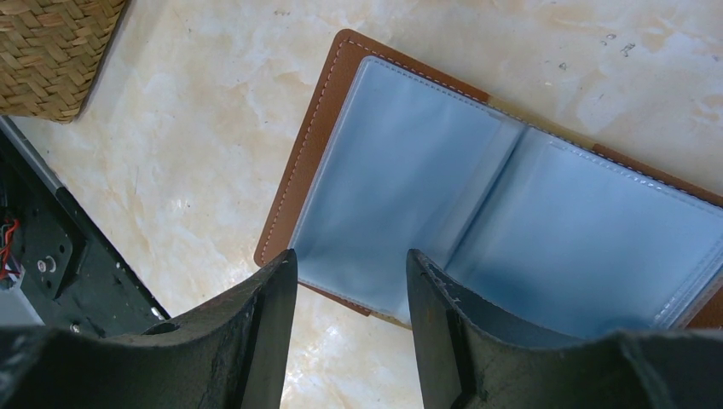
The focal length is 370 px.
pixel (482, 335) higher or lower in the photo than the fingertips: lower
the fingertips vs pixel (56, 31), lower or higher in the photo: lower
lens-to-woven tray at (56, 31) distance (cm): 20.2
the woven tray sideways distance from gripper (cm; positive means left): 16.5
